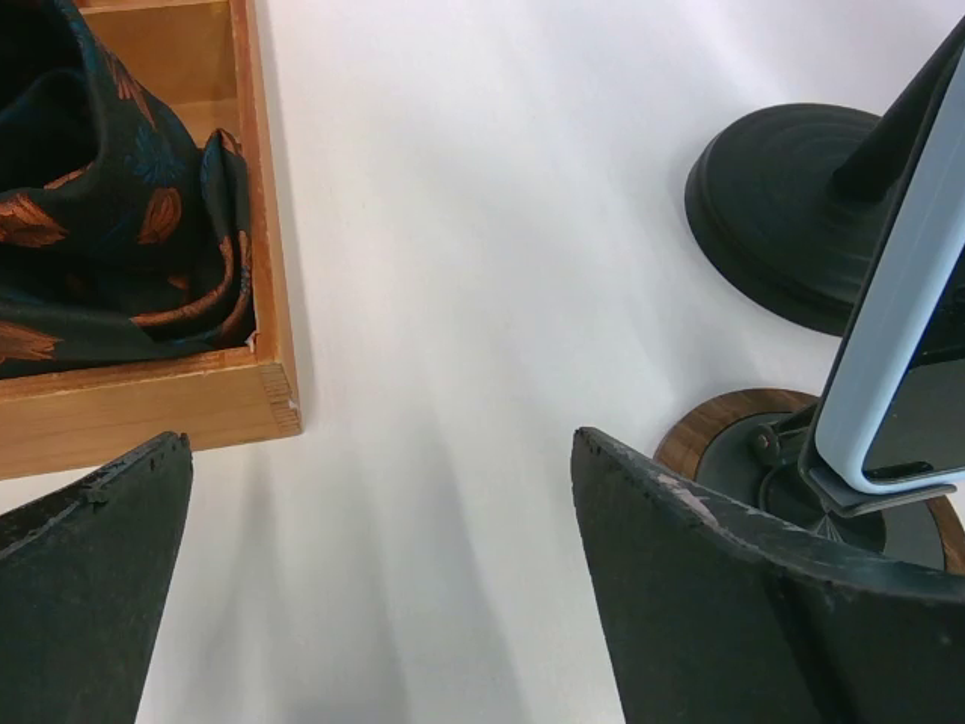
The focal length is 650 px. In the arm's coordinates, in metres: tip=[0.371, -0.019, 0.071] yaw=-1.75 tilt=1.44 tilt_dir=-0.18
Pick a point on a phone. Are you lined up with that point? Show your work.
Phone: at (917, 408)
Going straight down, the gripper lands at: (388, 529)
Error right in the image ≈ 0.101 m
Error up in the image ≈ -0.007 m (measured parallel to the ground, though from here the point appears above the landing spot)
Image right, in the arm's axes = (cos(yaw), sin(yaw)) = (cos(-1.75), sin(-1.75)) = (-0.178, -0.984)
Image up, in the arm's axes = (-sin(yaw), cos(yaw)) = (0.984, -0.178)
Move = error right * image right + error up * image up = 0.101 * (-0.178, -0.984) + (-0.007) * (0.984, -0.178) = (-0.025, -0.098) m
Target = tip + move = (0.371, -0.019) + (-0.025, -0.098) = (0.346, -0.117) m
Distance to move = sqrt((-0.025)^2 + (-0.098)^2) = 0.101 m
Lined up (within 0.02 m)? 0.101 >= 0.02, so no
